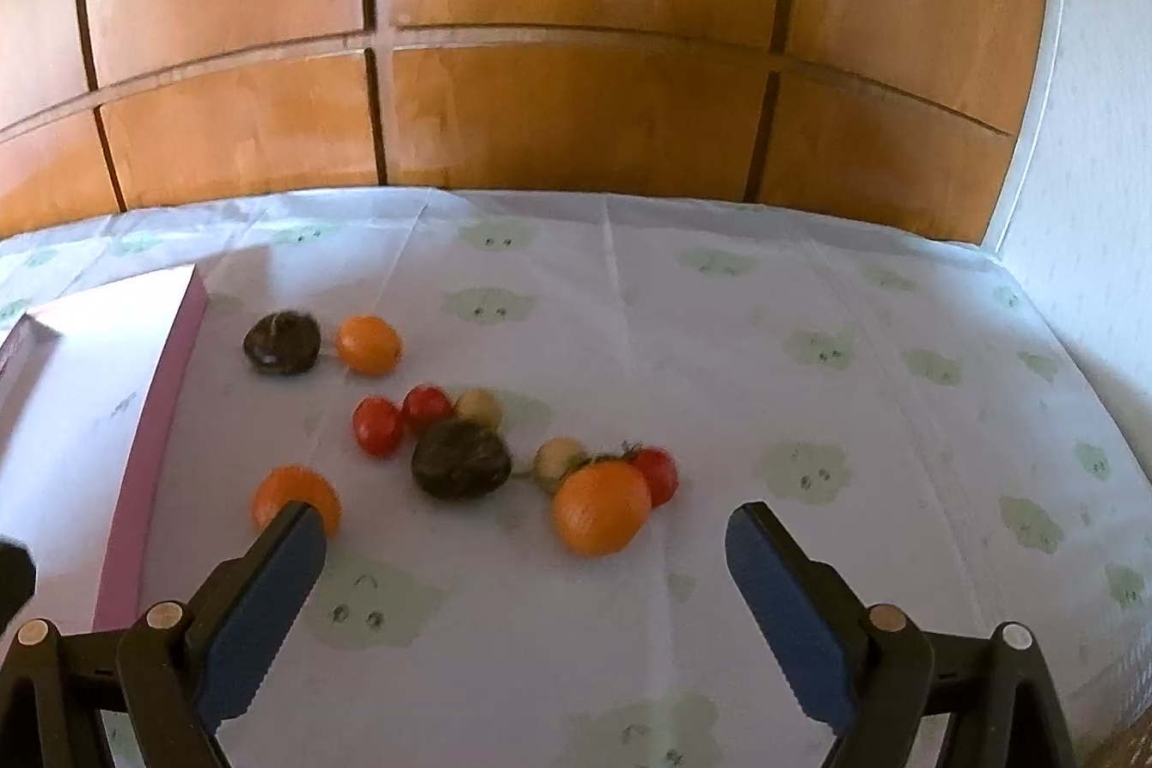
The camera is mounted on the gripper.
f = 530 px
After flipping this image so top swaps with bottom, is the oval orange seen at [365, 344] on the right or left?
A) right B) left
=> B
If I poke the oval orange seen at [365, 344] on its right side, will it slide toward the centre of the photo?
A) no B) yes
=> A
